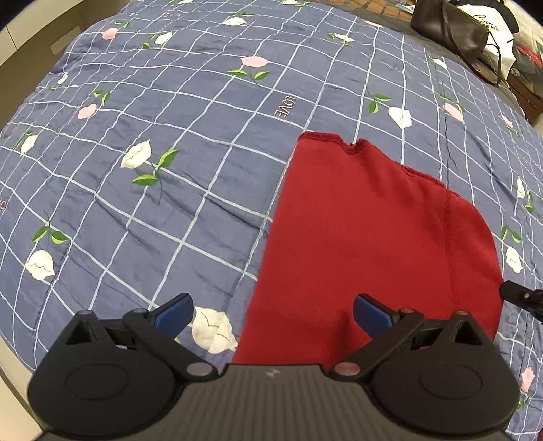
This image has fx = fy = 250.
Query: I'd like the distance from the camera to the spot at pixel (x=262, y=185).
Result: 268 mm
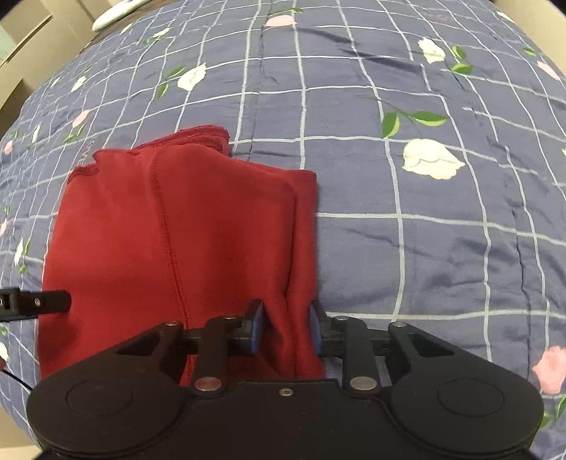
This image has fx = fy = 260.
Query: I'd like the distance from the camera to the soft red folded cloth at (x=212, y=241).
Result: 144 mm
